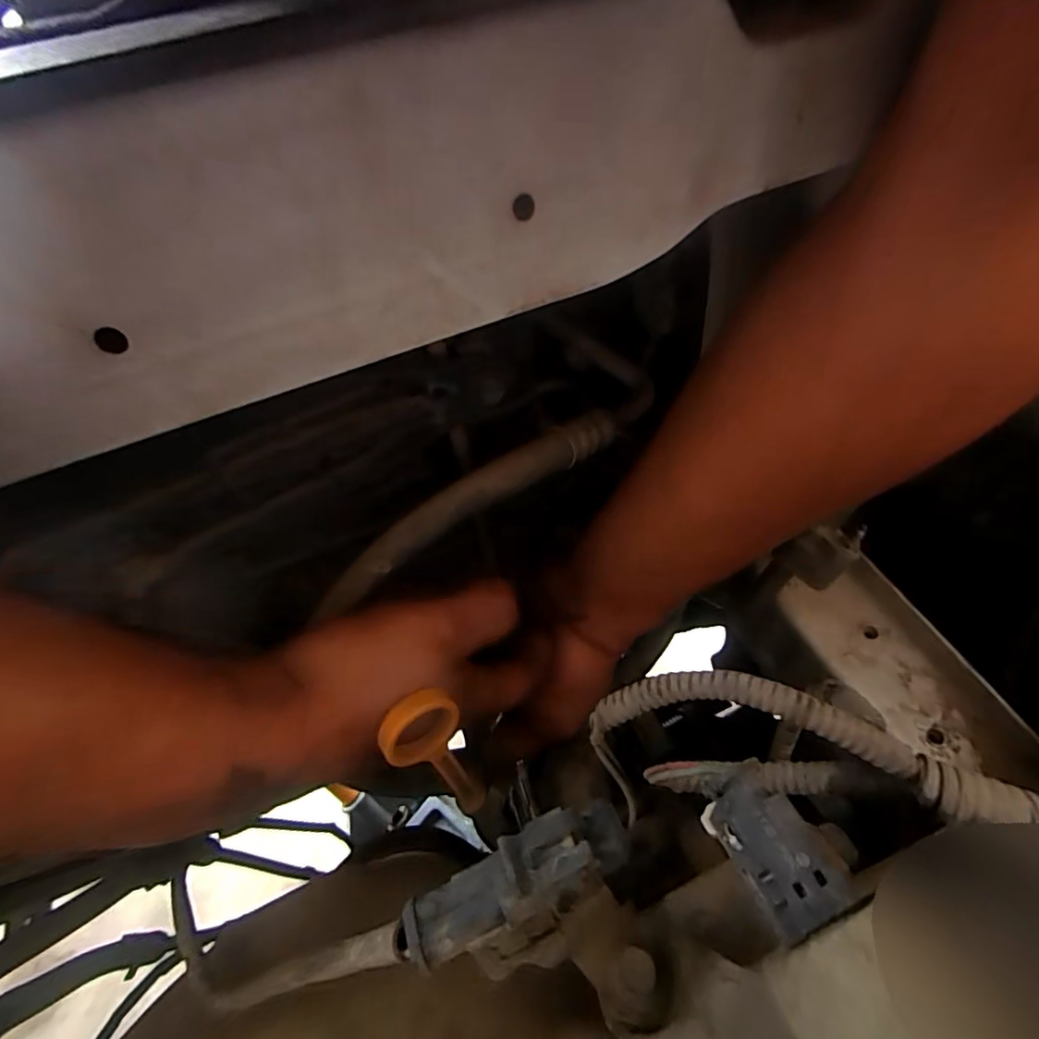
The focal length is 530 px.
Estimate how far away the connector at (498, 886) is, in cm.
11.9
